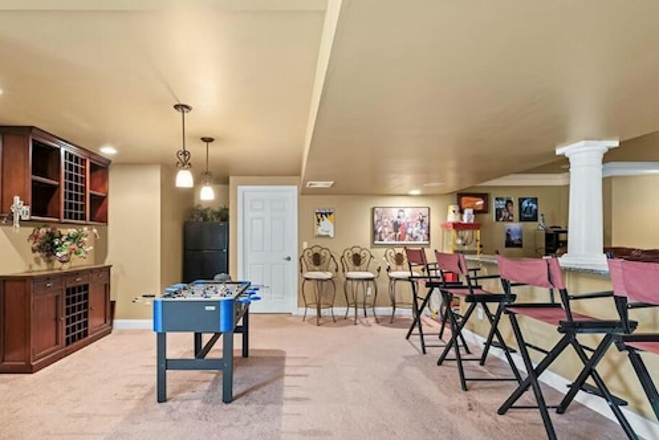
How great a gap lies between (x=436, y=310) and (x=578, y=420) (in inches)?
119

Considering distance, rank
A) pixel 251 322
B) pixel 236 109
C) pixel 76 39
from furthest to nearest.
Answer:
pixel 251 322 > pixel 236 109 > pixel 76 39

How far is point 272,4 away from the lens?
154 centimetres

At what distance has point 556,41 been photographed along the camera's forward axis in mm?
1549

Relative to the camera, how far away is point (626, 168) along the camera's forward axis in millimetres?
5956

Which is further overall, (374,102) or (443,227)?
(443,227)

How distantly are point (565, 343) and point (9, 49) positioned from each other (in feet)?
11.2

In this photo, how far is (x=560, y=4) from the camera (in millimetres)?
1299

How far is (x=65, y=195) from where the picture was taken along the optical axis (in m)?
4.08

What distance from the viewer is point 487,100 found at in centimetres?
219

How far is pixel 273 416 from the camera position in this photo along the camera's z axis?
2.50m

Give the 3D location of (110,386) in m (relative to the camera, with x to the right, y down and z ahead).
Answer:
(-1.80, 1.37, 2.97)

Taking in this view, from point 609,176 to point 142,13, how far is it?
6.64 meters

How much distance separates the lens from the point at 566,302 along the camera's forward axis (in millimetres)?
2154

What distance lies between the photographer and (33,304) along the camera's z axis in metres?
3.32

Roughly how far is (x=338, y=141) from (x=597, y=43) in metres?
1.70

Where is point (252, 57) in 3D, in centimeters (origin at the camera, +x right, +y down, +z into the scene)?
(-43, -88, 210)

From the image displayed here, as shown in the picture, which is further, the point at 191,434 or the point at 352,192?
the point at 352,192

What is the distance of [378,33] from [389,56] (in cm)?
19

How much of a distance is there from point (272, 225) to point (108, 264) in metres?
2.41

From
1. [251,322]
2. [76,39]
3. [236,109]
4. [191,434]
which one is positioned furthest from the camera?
[251,322]

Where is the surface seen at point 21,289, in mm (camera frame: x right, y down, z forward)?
(-2810, 636, 3289)

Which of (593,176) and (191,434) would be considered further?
(593,176)
